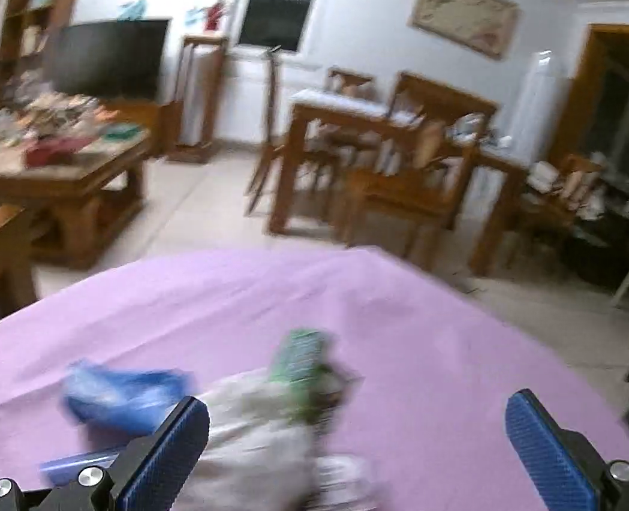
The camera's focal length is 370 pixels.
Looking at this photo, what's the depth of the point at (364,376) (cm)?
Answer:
24.9 centimetres.
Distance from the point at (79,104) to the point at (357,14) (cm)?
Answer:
252.4 centimetres.
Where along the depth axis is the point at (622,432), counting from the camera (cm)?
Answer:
21.3 centimetres.
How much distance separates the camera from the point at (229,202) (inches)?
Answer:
95.6 inches.
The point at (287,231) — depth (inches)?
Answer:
86.6 inches.
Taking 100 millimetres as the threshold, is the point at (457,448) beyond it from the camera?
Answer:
Yes.
